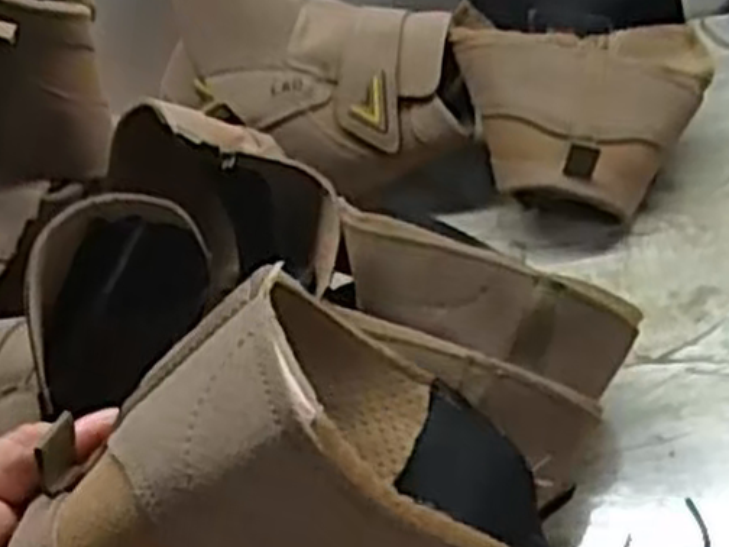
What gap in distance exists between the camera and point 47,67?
664mm

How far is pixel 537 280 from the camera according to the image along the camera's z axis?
0.584 m

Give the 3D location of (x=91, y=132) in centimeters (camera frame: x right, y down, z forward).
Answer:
(-17.0, -8.7, 69.9)

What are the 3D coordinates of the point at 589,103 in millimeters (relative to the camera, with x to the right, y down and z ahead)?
(151, -113, 771)

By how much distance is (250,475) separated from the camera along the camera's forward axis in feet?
0.870

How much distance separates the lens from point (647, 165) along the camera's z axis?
796 millimetres

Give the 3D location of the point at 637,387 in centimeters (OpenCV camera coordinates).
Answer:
(16.5, 7.0, 67.7)

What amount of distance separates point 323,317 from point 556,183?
0.390 meters

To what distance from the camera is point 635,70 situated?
2.592ft

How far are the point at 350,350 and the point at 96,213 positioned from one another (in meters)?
0.157

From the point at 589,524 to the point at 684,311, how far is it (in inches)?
7.68

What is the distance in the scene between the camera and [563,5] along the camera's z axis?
2.861 feet

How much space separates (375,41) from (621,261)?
0.756 ft

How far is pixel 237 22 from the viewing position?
0.801m

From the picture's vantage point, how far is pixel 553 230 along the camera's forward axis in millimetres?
809

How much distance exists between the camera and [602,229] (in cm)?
80.3

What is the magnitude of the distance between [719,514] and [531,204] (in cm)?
30.2
